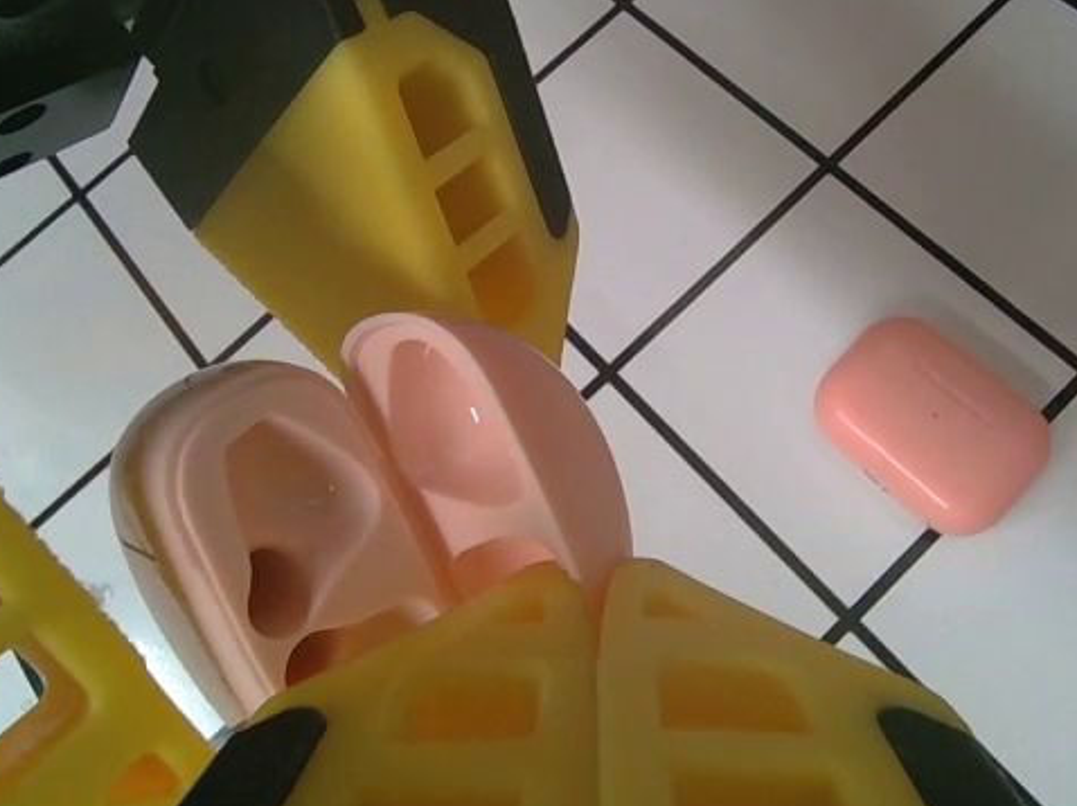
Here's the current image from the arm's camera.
For a product photo, which of the lid located at (501, 428) or the closed coral case located at (933, 424) would need the bigger light tent? -> the closed coral case
Suppose the lid located at (501, 428) exactly fills one box and the closed coral case located at (933, 424) exactly fills another. Which box holds the lid located at (501, 428), the bigger box or the smaller box? -> the smaller box
